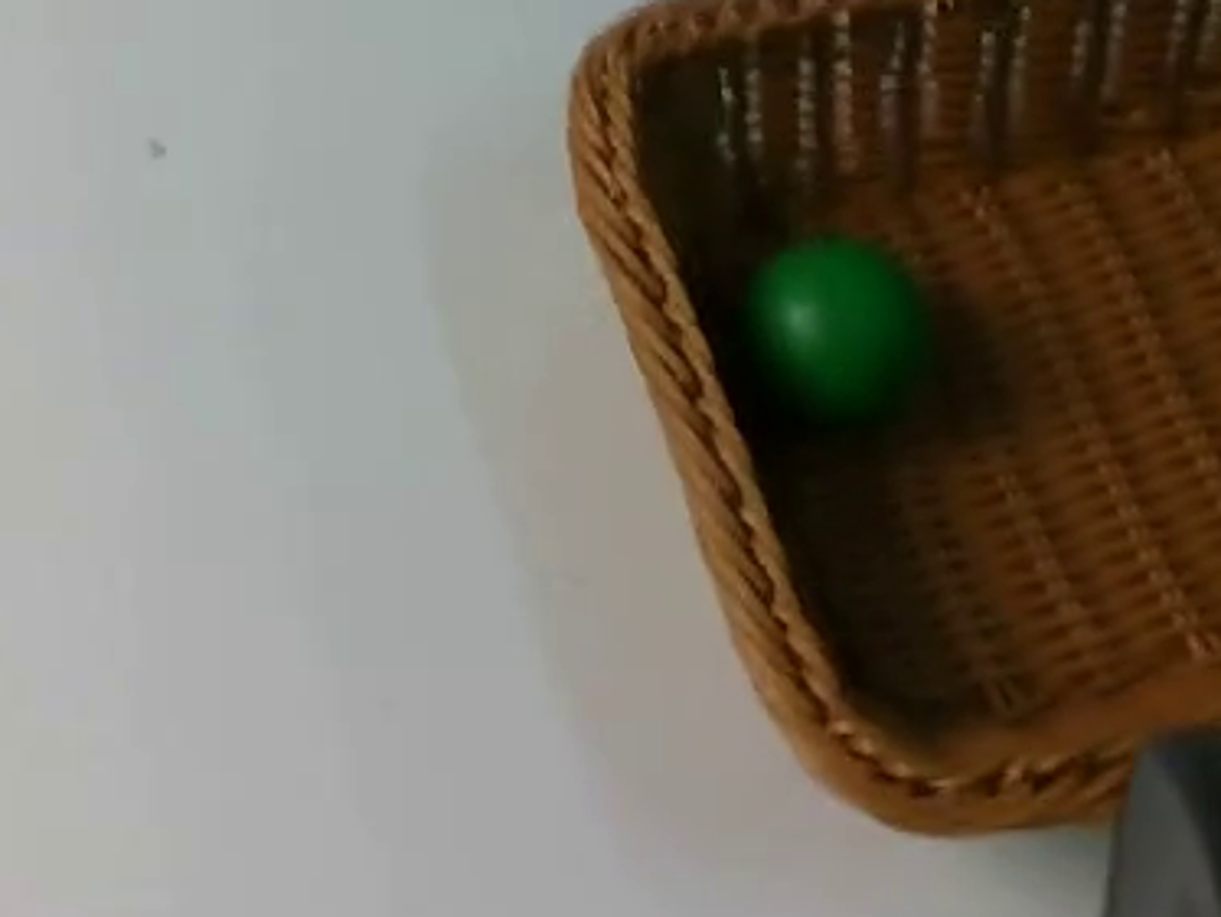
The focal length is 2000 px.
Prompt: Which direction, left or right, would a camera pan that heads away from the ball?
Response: left

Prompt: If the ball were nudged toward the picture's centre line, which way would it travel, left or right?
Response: left

